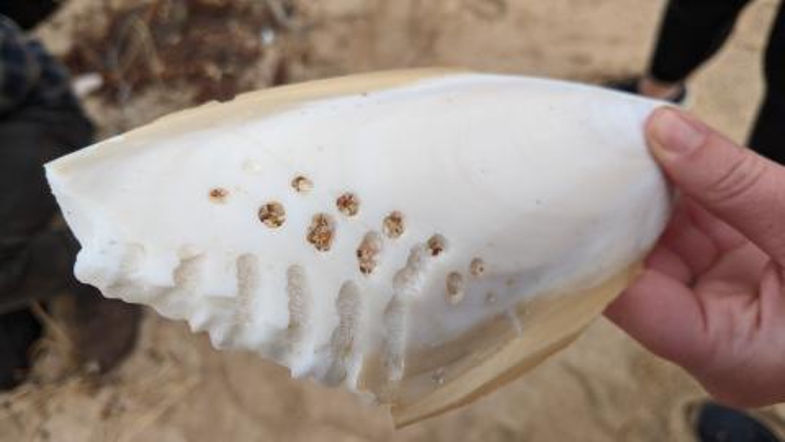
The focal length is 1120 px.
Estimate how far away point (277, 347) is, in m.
0.306
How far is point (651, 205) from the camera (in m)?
0.350
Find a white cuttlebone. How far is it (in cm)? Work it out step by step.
Position in the image: (390, 154)
Opposite edges: (76, 233), (664, 193)
Size in the image = sqrt((664 - 76)^2 + (233 - 193)^2) = 589 px
Physical size: about 16.5 cm
Distance from the camera = focal length * physical size / size in the image = 1120 * 16.5 / 589 = 31.4 cm
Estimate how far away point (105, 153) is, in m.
0.304
